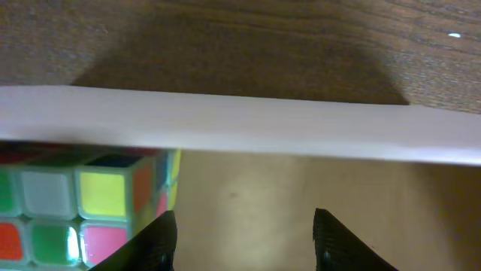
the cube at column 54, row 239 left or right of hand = left
